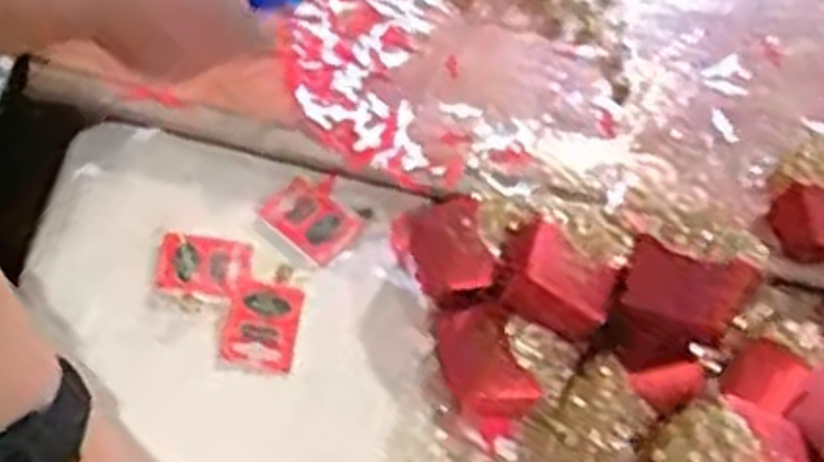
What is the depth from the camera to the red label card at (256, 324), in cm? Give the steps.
Edges: (267, 280), (250, 372)
Physical size across the view ~ 5.9 cm
Apparent size = sqrt((267 - 250)**2 + (372 - 280)**2) = 94 px
Focal length ~ 1240 px
Depth = focal length * physical size / apparent size = 1240 * 5.9 / 94 = 77.8 cm
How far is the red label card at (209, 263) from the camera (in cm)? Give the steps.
Edges: (154, 268), (251, 268)
Physical size across the view ~ 6.2 cm
Apparent size = 251 - 154 = 97 px
Depth = focal length * physical size / apparent size = 1240 * 6.2 / 97 = 79.3 cm
